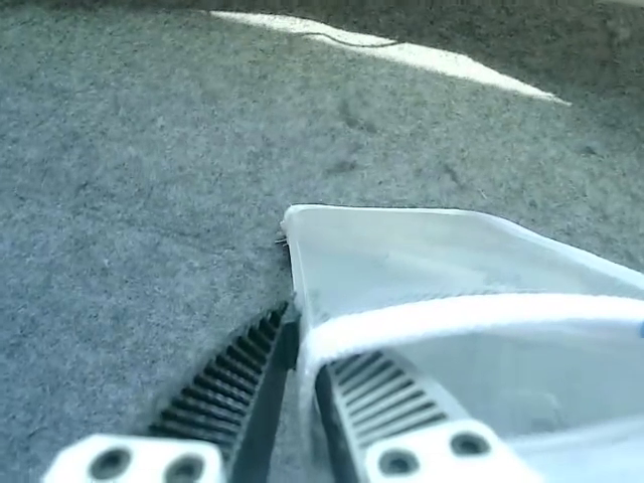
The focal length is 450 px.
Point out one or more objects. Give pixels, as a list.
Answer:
- pouch (433, 251)

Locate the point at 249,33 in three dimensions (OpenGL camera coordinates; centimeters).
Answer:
(-5.8, 16.7, -36.9)

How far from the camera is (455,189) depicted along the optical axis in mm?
317

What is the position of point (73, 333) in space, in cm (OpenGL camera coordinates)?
(-14.9, -5.6, -27.4)

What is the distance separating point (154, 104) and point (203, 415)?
0.989ft

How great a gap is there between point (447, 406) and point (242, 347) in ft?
0.165

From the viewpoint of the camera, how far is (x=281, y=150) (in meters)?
0.328

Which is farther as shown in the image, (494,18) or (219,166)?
(494,18)

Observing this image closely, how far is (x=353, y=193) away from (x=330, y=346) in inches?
8.61

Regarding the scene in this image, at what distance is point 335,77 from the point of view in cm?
35.4

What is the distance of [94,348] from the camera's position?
0.891ft

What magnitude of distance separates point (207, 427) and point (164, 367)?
0.648ft

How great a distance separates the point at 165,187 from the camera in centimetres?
31.4

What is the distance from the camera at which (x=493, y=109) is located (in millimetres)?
345

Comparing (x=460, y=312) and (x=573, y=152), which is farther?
(x=573, y=152)

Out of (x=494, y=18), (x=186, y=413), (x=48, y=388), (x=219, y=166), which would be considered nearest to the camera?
(x=186, y=413)

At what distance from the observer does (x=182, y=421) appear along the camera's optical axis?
8.9cm

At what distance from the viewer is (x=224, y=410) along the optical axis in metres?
0.092
